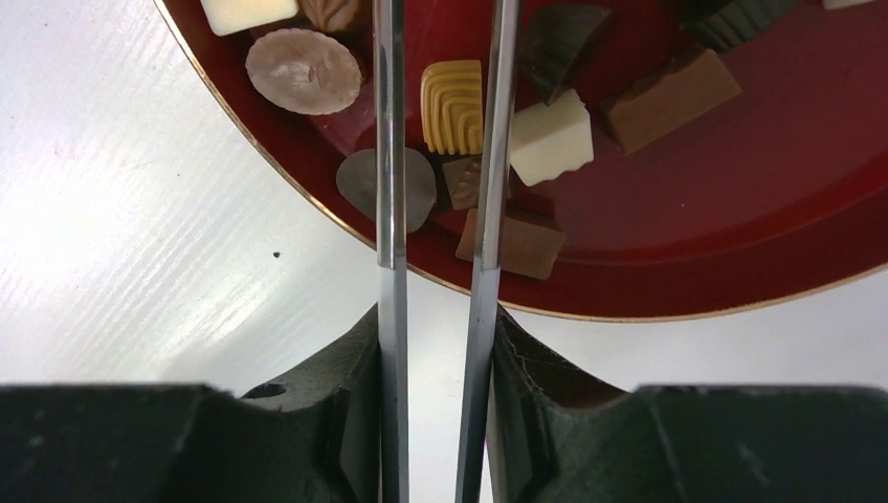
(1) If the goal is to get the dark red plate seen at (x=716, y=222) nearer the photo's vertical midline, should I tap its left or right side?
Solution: right
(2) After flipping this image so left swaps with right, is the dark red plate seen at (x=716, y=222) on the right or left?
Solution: left
